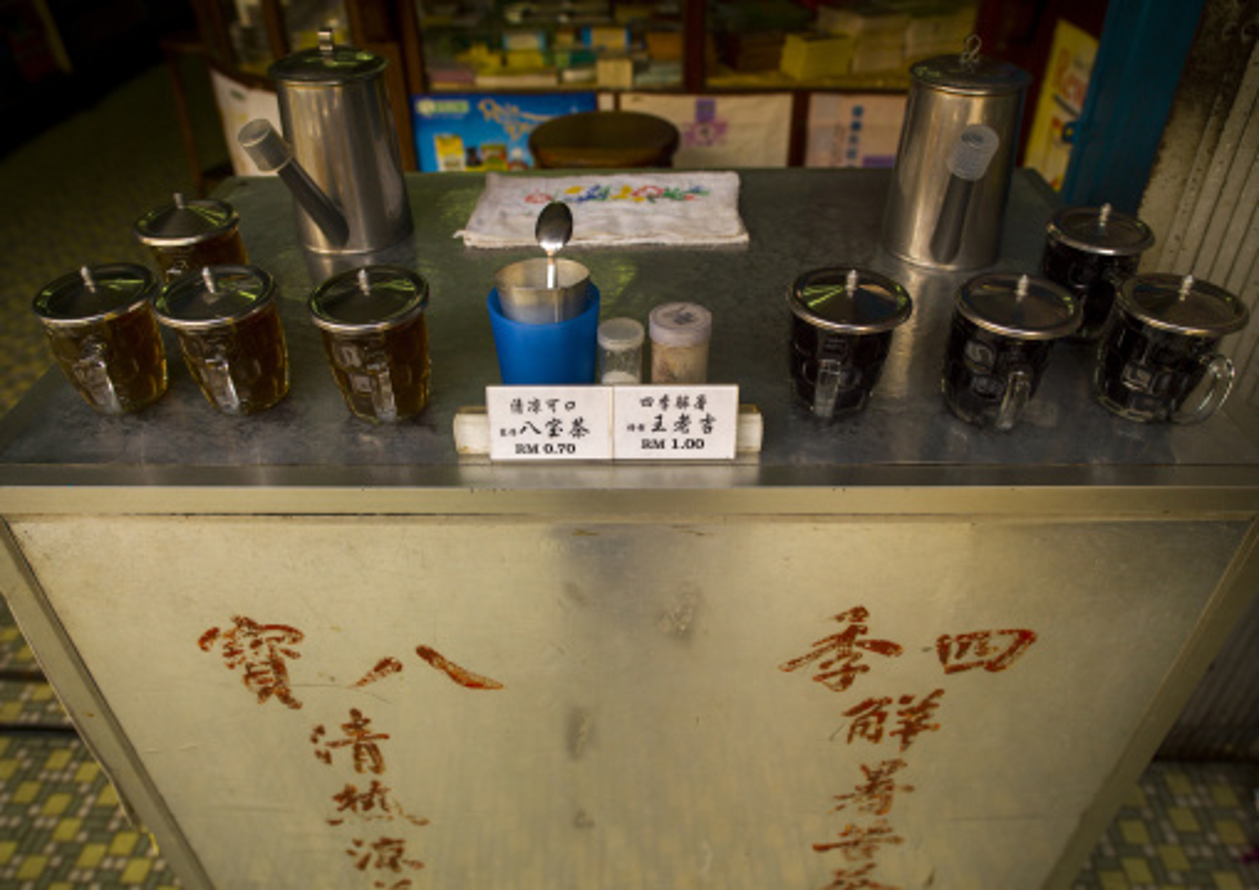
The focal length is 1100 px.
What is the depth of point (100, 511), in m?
0.852
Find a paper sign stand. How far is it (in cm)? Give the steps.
Location: (482, 432)
Edges: (454, 432), (762, 432)
Span in the image = 762 - 454 = 308 px
True span ≈ 23.6 cm
Depth = focal length * true span / span in the image = 1100 * 23.6 / 308 = 84.3 cm
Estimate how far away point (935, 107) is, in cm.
100.8
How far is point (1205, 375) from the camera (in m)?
0.844
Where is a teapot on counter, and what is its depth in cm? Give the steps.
Location: (335, 149)
Edges: (320, 30), (360, 251)
Span in the image = sqrt((360 - 320)^2 + (251 - 30)^2) = 225 px
True span ≈ 21.2 cm
Depth = focal length * true span / span in the image = 1100 * 21.2 / 225 = 103.6 cm
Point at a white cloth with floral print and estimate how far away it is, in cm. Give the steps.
Location: (610, 209)
Edges: (474, 211), (737, 209)
Span in the image = sqrt((737 - 474)^2 + (211 - 209)^2) = 263 px
True span ≈ 28.3 cm
Depth = focal length * true span / span in the image = 1100 * 28.3 / 263 = 118.4 cm
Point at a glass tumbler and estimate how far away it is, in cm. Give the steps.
Location: (1002, 345)
Edges: (965, 420), (1037, 278)
Span in the image = sqrt((1037 - 965)^2 + (420 - 278)^2) = 159 px
True span ≈ 12.1 cm
Depth = focal length * true span / span in the image = 1100 * 12.1 / 159 = 83.7 cm
